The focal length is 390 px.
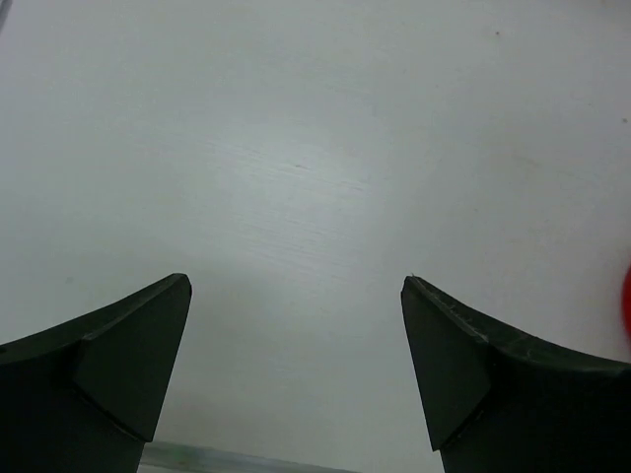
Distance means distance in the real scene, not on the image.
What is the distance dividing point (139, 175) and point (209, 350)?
183mm

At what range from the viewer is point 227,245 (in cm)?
38.6

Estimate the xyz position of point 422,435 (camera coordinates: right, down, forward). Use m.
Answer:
(0.123, 0.209, 0.412)

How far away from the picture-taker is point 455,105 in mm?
446

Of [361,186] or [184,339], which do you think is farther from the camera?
[361,186]

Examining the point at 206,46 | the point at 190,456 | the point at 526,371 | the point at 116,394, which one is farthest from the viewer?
the point at 206,46

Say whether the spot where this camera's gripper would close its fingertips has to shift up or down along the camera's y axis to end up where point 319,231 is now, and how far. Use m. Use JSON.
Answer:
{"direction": "up", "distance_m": 0.026}

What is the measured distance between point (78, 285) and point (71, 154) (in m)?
0.12

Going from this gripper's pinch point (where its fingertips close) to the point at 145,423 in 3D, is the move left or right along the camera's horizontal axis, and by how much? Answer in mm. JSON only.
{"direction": "left", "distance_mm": 43}

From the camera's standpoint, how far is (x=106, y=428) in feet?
0.30

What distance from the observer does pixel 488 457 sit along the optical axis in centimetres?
8.0

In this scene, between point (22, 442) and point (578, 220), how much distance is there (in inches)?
21.93

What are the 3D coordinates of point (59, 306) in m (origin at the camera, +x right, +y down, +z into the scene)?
(-0.229, 0.061, 0.353)

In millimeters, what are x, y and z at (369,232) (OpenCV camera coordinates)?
(66, -9, 416)

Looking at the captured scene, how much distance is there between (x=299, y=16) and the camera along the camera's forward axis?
1.369 ft

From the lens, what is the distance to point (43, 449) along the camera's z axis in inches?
2.86

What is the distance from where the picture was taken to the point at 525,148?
0.46 metres

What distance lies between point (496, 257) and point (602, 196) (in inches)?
6.79

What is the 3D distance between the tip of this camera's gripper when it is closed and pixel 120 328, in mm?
67

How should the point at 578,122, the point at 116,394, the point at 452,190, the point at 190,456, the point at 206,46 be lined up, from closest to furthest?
the point at 116,394, the point at 190,456, the point at 206,46, the point at 452,190, the point at 578,122

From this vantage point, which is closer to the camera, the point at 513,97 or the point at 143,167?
the point at 143,167

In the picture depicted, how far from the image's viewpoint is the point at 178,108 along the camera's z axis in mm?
386

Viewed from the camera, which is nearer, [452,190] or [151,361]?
[151,361]

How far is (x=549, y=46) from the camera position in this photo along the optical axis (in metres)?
0.48

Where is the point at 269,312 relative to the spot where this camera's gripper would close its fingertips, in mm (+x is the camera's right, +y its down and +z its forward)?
(-33, 56, 240)

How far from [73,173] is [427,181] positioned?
1.190 ft

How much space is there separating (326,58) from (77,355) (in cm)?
41.2
